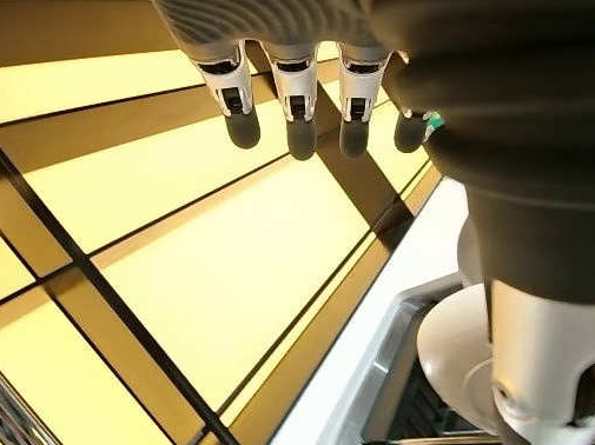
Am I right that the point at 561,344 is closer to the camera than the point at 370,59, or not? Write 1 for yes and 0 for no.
1
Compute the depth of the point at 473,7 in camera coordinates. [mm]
47
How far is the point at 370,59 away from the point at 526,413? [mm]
109
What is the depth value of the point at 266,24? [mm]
80
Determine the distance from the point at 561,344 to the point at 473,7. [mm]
55
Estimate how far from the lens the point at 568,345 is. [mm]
60
